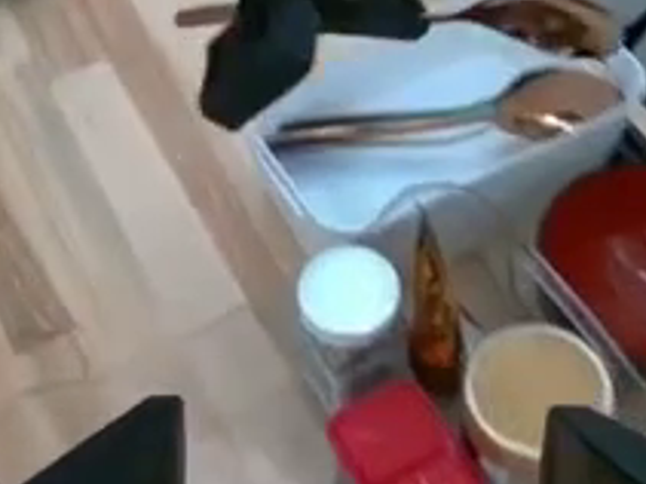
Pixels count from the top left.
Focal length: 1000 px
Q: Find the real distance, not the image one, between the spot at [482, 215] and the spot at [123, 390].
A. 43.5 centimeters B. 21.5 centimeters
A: B
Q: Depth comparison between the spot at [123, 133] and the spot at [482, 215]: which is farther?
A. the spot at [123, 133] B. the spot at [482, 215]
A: A
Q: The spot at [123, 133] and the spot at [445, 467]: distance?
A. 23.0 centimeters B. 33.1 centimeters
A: B
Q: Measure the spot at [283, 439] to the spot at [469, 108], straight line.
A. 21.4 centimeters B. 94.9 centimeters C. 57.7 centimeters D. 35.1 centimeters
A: A
